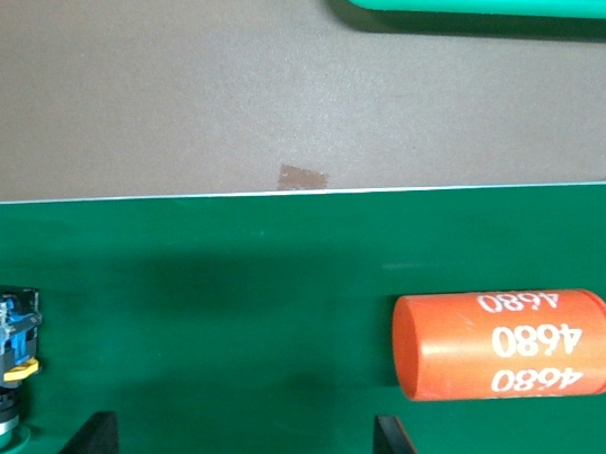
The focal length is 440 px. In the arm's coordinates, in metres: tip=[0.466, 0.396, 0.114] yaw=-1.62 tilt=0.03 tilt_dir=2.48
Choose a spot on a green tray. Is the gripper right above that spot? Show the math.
Green tray: at (224, 321)
Where the gripper would land: (256, 376)
Error right in the image ≈ -0.015 m
Error up in the image ≈ 0.027 m
Image right, in the arm's axes = (cos(yaw), sin(yaw)) = (cos(-1.62), sin(-1.62)) = (-0.049, -0.999)
Image up, in the arm's axes = (-sin(yaw), cos(yaw)) = (0.999, -0.049)
Move = error right × image right + error up × image up = -0.015 × (-0.049, -0.999) + 0.027 × (0.999, -0.049) = (0.028, 0.014) m
Goal = tip + move = (0.466, 0.396) + (0.028, 0.014) = (0.494, 0.410) m
Length of the move = √(0.028² + 0.014²) = 0.031 m
Lined up (within 0.02 m)? 0.031 ≥ 0.02, so no
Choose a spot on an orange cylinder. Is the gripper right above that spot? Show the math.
Orange cylinder: at (474, 345)
Where the gripper would land: (256, 376)
Error right in the image ≈ 0.092 m
Error up in the image ≈ 0.024 m
Image right, in the arm's axes = (cos(yaw), sin(yaw)) = (cos(-1.62), sin(-1.62)) = (-0.049, -0.999)
Image up, in the arm's axes = (-sin(yaw), cos(yaw)) = (0.999, -0.049)
Move = error right × image right + error up × image up = 0.092 × (-0.049, -0.999) + 0.024 × (0.999, -0.049) = (0.019, -0.093) m
Goal = tip + move = (0.466, 0.396) + (0.019, -0.093) = (0.485, 0.303) m
Length of the move = √(0.019² + (-0.093)²) = 0.095 m
Lined up (within 0.02 m)? 0.095 ≥ 0.02, so no
